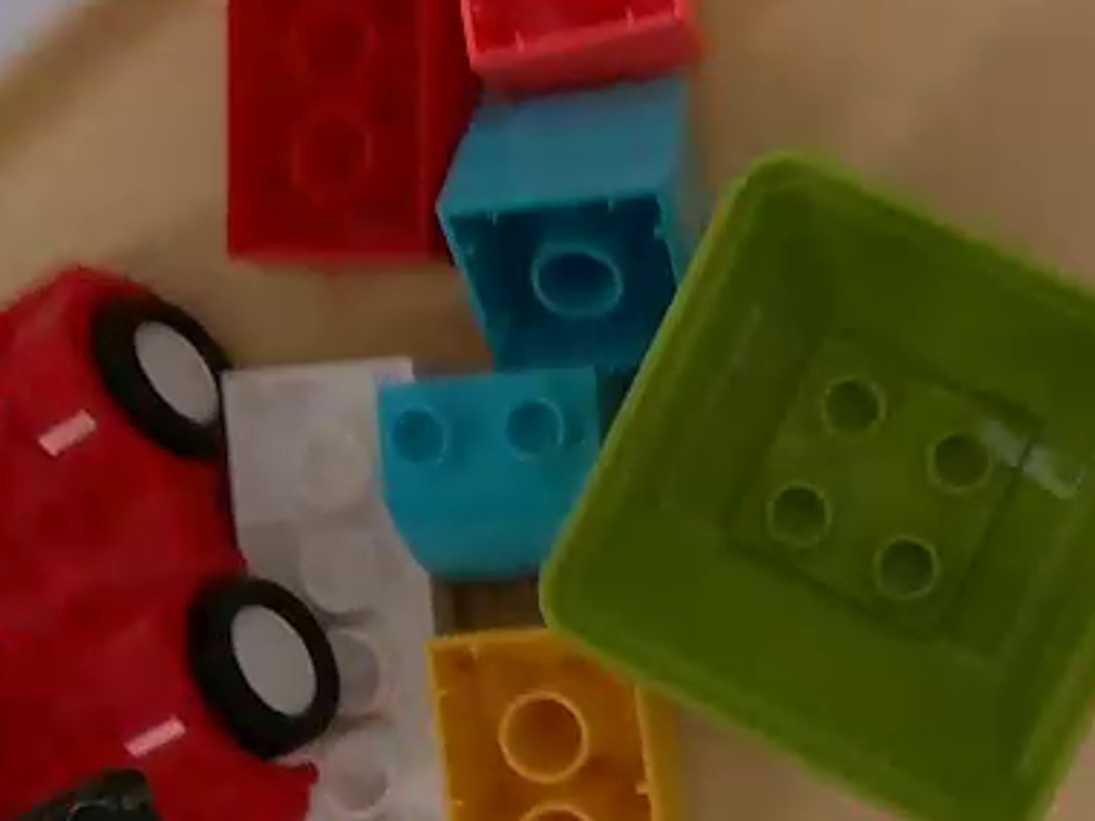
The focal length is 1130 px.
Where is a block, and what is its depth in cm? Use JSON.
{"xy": [897, 485], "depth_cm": 15.9}
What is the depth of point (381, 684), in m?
0.182
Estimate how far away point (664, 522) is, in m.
0.154
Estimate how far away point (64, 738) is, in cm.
16.1
